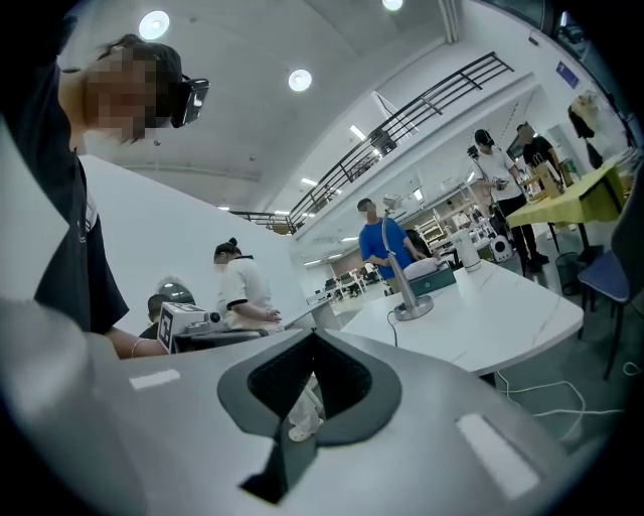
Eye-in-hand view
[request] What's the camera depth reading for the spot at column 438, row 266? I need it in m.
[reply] about 0.6 m
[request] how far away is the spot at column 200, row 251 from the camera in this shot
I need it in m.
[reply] about 1.6 m
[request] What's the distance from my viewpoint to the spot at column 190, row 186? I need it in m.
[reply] about 4.2 m
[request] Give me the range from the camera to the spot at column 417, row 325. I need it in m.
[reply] about 0.4 m
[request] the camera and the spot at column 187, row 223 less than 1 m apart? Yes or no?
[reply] no
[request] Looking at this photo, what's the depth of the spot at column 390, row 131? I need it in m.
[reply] about 2.8 m
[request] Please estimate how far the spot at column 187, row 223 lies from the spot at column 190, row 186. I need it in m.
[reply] about 4.5 m
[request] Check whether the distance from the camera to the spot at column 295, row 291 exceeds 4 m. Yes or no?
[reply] no
